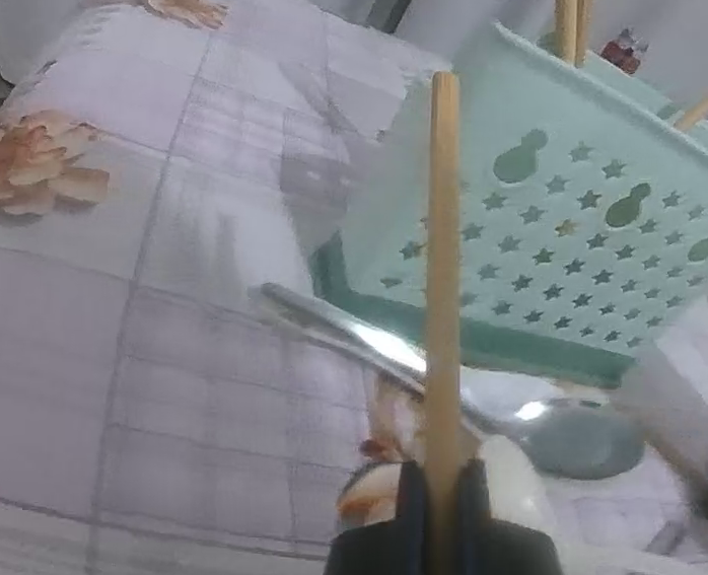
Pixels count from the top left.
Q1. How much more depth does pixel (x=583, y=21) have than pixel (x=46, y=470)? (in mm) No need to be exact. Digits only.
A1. 72

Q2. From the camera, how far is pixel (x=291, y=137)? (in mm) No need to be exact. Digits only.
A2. 369

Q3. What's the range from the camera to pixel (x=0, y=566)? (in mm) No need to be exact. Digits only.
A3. 134

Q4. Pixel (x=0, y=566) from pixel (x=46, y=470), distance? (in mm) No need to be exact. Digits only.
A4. 34

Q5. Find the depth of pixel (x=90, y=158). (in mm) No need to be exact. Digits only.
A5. 270

